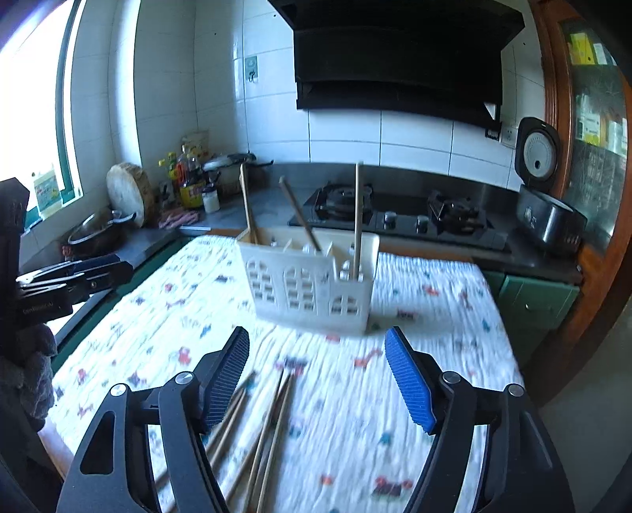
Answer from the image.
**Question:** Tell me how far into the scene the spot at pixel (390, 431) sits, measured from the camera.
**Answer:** 22.7 cm

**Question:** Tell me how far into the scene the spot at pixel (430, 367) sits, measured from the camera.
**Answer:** 8.2 cm

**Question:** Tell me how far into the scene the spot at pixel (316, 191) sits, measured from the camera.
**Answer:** 103.6 cm

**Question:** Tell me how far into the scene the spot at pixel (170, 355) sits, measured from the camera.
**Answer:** 32.4 cm

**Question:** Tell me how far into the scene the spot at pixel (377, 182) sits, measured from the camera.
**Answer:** 103.4 cm

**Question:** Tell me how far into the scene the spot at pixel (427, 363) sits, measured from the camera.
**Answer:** 8.5 cm

